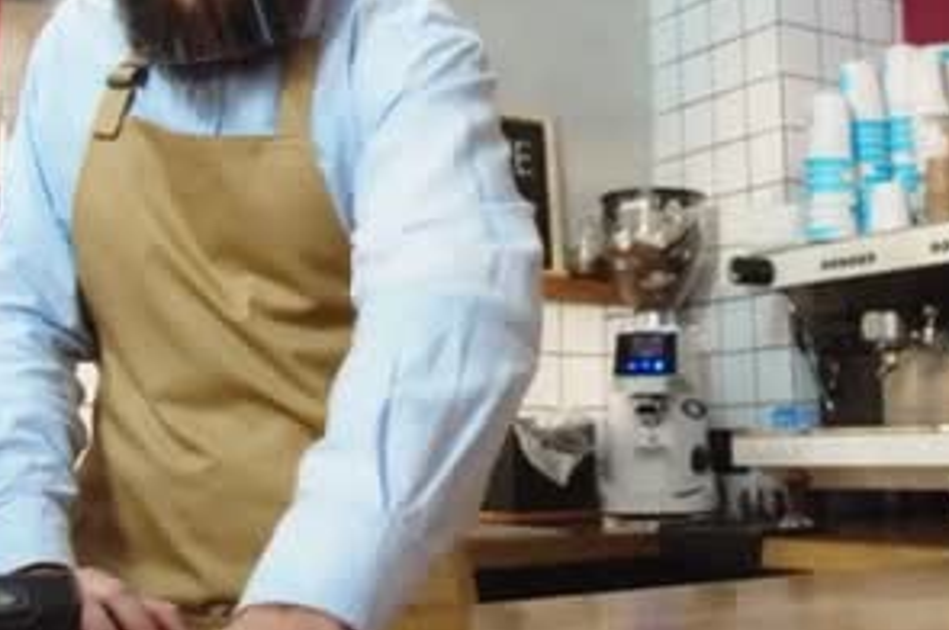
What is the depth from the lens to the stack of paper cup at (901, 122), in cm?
271.5
